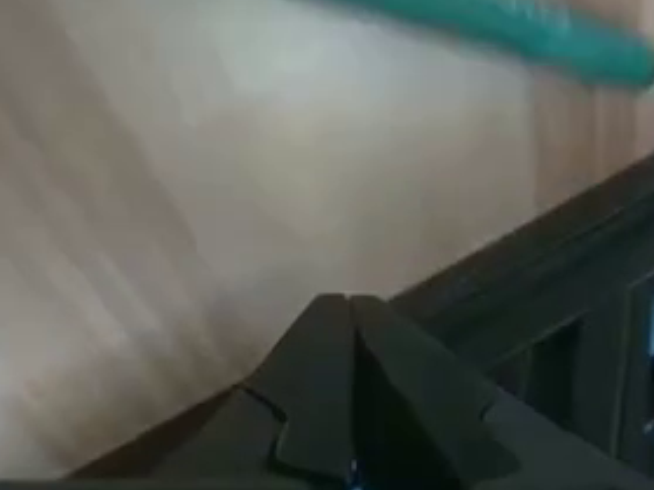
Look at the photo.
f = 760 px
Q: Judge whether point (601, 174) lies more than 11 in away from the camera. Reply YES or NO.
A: NO.
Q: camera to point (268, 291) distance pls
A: I'd say 4.6 in.
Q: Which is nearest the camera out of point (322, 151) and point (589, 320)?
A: Point (322, 151), it seems.
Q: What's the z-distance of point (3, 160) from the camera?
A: Around 3.3 in.
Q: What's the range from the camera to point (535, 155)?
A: Around 4.9 in.
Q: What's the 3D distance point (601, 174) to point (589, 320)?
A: roughly 1.0 in
